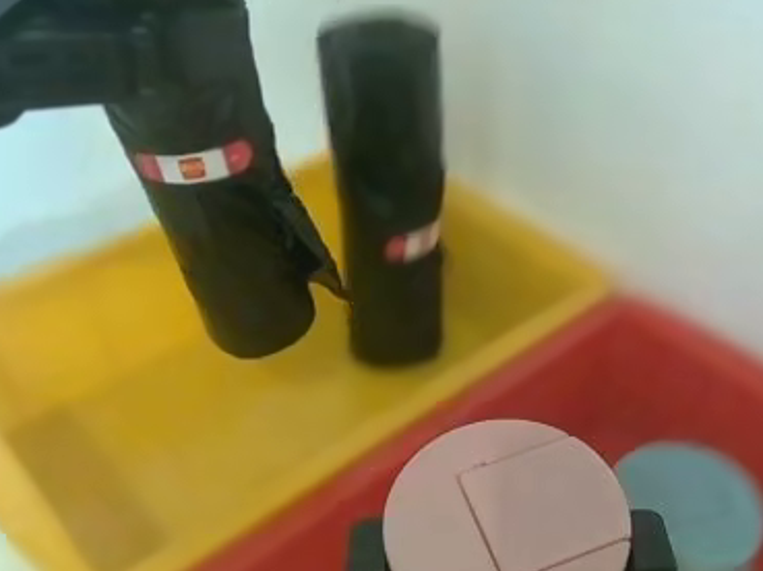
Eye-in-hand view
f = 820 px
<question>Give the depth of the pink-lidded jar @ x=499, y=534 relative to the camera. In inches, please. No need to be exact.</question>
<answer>Roughly 6 inches.</answer>
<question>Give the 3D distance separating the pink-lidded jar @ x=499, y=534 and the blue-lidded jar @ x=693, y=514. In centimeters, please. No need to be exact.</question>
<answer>approx 11 centimeters</answer>
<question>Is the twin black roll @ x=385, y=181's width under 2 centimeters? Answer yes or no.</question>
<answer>no</answer>
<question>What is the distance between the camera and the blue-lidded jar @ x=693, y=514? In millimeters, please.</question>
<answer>That's 242 millimeters.</answer>
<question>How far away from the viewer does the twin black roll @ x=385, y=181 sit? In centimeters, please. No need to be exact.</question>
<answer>Maybe 33 centimeters.</answer>
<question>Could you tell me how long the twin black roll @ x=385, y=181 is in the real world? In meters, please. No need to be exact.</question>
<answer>Somewhere around 0.16 meters.</answer>
